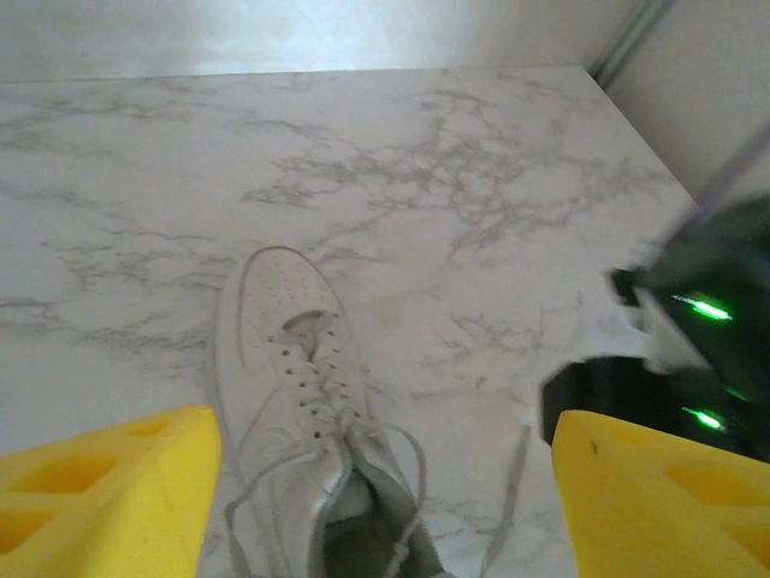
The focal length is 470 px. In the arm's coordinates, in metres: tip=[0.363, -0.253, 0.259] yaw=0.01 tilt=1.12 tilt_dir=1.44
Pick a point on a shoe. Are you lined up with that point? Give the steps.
Shoe: at (332, 502)
Going straight down, the gripper lands at: (298, 523)
Gap right in the picture ≈ 0.014 m
Gap up in the picture ≈ 0.010 m
Picture right, in the arm's axes = (cos(yaw), sin(yaw)) = (cos(0.01), sin(0.01)) = (1.000, 0.010)
Picture up, in the arm's axes = (-sin(yaw), cos(yaw)) = (-0.010, 1.000)
Move = gap right × picture right + gap up × picture up = 0.014 × (1.000, 0.010) + 0.010 × (-0.010, 1.000) = (0.014, 0.010) m
Target = tip + move = (0.363, -0.253) + (0.014, 0.010) = (0.377, -0.243) m
Distance to move = √(0.014² + 0.010²) = 0.017 m
Lined up (within 0.02 m)? 0.017 < 0.02, so yes
